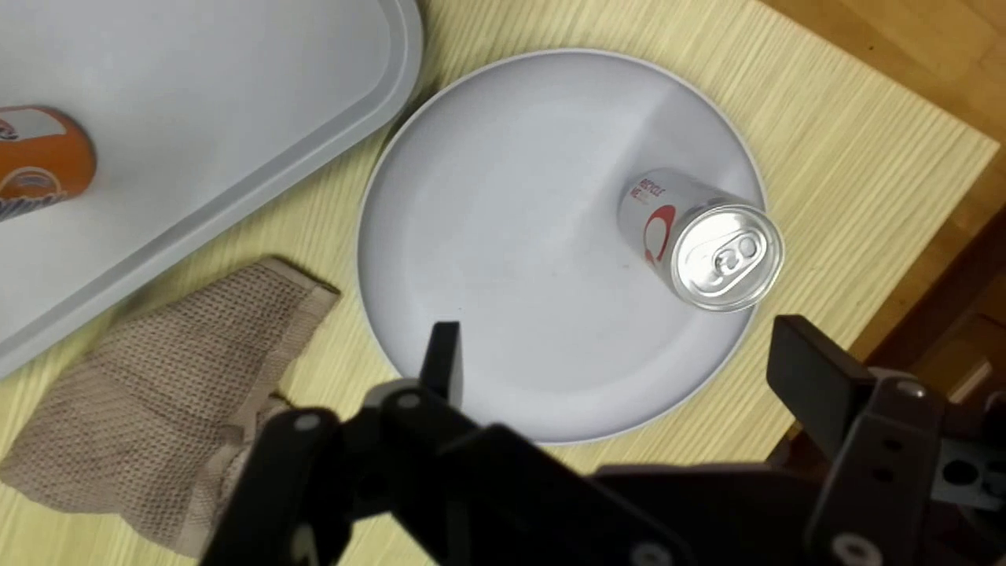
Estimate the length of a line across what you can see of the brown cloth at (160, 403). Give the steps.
Real size ≈ 18.4 cm
Edges: (97, 512), (239, 269)
Size in the image = √((239 − 97)² + (512 − 269)²) = 281 px
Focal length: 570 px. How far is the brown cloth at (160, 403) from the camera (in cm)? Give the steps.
Distance from the camera = focal length × real size / size in the image = 570 × 18.4 / 281 = 37.3 cm
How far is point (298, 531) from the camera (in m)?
0.082
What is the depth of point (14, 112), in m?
0.309
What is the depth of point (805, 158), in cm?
36.6
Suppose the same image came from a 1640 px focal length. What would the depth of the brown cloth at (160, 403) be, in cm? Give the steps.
Distance from the camera = focal length × real size / size in the image = 1640 × 18.4 / 281 = 107.4 cm
